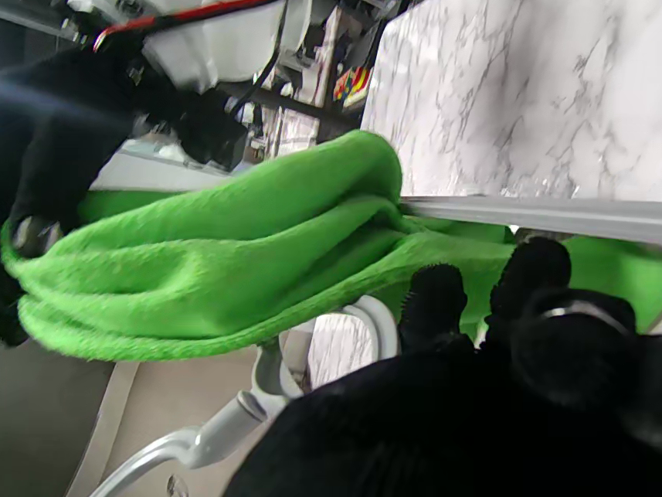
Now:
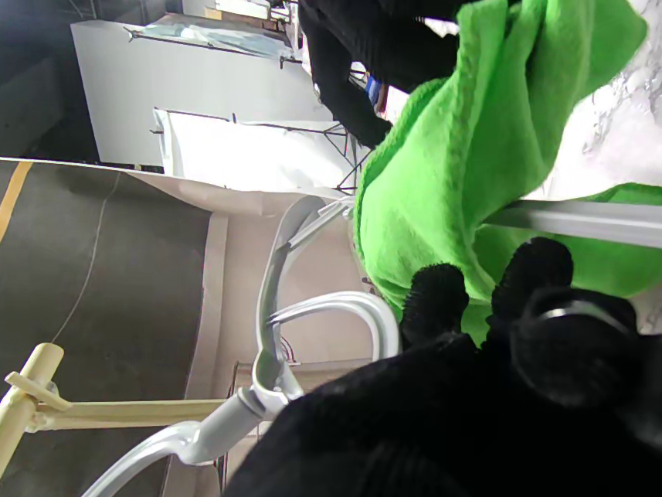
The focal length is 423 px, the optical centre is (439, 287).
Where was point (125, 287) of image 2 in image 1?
[2, 415]
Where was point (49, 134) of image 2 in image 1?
out of view
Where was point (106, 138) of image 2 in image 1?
hidden
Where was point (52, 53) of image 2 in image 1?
hidden
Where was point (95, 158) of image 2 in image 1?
hidden
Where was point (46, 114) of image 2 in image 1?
hidden
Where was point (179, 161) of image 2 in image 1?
hidden
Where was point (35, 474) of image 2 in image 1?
out of view
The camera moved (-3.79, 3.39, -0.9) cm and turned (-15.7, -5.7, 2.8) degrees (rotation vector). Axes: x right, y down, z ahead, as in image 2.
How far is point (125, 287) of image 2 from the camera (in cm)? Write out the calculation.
Same point in image 1: (2, 415)
Lens distortion: too large to triangulate
Depth by eye ≈ 66.3 cm
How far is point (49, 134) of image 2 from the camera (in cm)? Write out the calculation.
Same point in image 1: out of view, so can't triangulate
Depth by eye ≈ 377.1 cm
